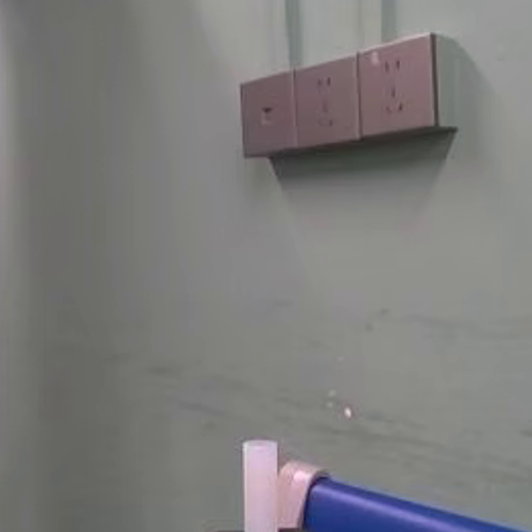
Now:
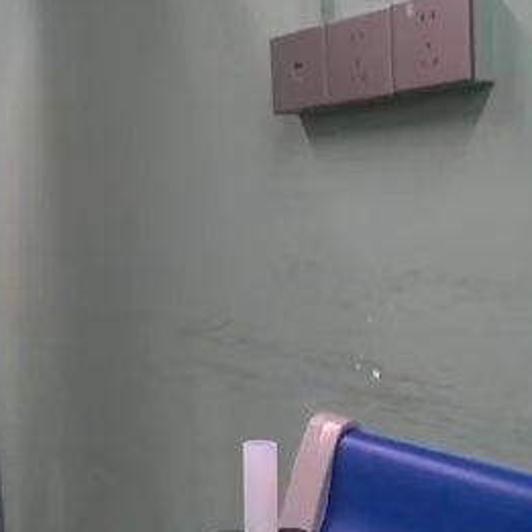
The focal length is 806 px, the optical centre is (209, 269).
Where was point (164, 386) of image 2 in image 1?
[137, 425]
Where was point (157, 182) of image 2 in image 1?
[130, 222]
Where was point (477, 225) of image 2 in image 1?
[444, 266]
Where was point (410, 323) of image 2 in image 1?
[380, 362]
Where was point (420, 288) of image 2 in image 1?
[390, 328]
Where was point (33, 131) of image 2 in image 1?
[6, 170]
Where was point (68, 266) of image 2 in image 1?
[41, 304]
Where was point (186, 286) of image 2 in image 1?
[159, 325]
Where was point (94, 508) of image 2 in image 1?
out of view
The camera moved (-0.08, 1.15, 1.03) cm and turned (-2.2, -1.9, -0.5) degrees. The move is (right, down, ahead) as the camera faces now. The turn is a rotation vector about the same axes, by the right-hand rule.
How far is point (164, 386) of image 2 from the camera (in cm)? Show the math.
Match in image 1: (137, 425)
Lens distortion: small
Corrected for the turn = (137, 425) rotated by (2.2, 1.9, 0.5) degrees = (163, 392)
Disparity in y = 392 − 386 = 6 px, too small to triangulate
Estimated depth ≈ 119.2 cm
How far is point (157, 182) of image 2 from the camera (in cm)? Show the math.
Match in image 1: (130, 222)
Lens distortion: small
Corrected for the turn = (130, 222) rotated by (2.2, 1.9, 0.5) degrees = (157, 190)
Disparity in y = 190 − 182 = 8 px, too small to triangulate
Estimated depth ≈ 115.7 cm
